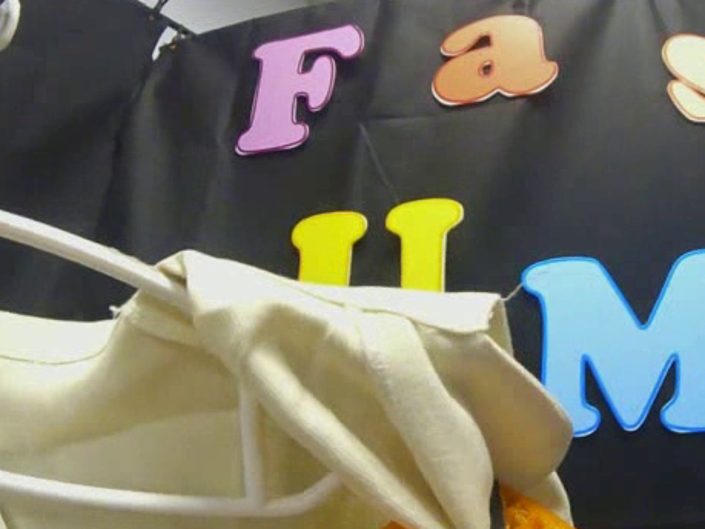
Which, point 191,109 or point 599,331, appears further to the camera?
point 191,109

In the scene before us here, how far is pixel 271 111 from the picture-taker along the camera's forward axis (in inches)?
36.37

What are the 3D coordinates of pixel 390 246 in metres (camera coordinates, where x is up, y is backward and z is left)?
(0.030, -0.748, -0.058)

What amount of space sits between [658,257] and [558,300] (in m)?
0.16

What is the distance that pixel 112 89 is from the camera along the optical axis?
99.8 centimetres

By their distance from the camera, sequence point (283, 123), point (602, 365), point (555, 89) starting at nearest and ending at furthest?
1. point (602, 365)
2. point (555, 89)
3. point (283, 123)

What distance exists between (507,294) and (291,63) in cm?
69.7

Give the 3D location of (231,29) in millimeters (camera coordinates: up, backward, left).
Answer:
(638, -1060, 336)

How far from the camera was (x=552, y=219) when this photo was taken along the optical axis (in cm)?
66.2

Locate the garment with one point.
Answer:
(369, 402)

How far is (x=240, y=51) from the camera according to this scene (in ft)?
3.35

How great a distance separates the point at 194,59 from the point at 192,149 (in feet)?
1.03

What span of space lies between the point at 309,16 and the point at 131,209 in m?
0.60

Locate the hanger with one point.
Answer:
(2, 225)

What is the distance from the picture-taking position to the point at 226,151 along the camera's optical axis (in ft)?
3.07

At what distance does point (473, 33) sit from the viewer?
0.81 m

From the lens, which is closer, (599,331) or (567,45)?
(599,331)

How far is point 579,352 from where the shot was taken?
0.59 m

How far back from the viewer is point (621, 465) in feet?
1.74
